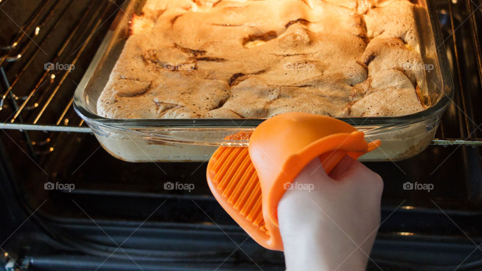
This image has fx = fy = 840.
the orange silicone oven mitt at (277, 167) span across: 94 millimetres
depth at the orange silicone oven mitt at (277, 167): 520 millimetres
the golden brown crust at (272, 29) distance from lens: 734 millimetres
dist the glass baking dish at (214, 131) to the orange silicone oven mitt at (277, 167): 105 millimetres
